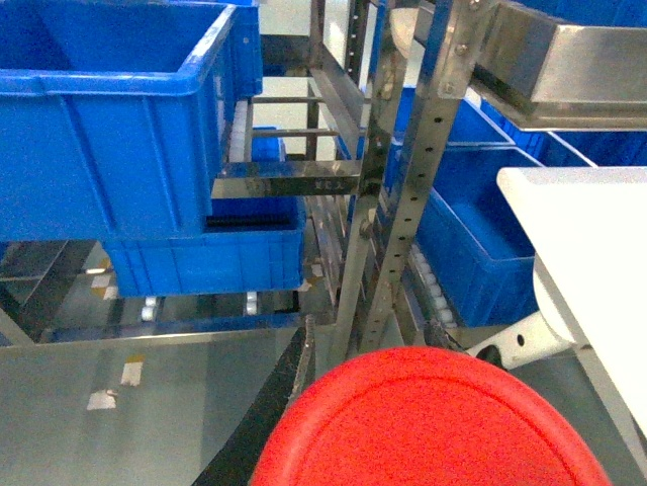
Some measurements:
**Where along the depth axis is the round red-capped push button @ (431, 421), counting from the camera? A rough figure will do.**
Depth: 6cm.

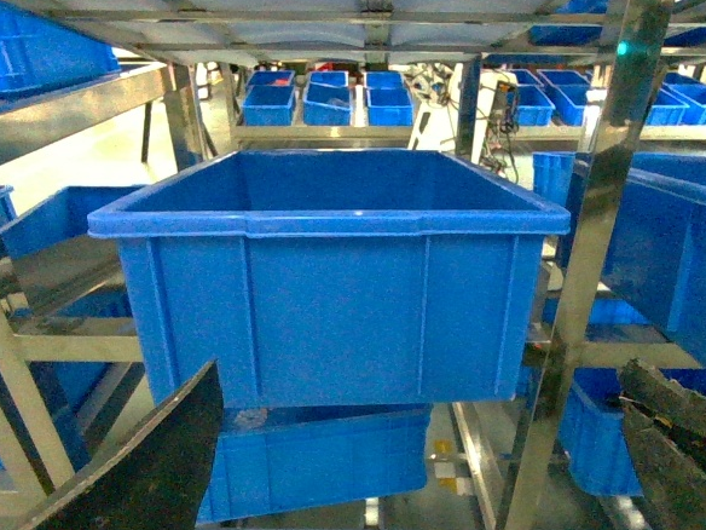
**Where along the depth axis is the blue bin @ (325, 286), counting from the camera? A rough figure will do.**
Depth: 37cm.

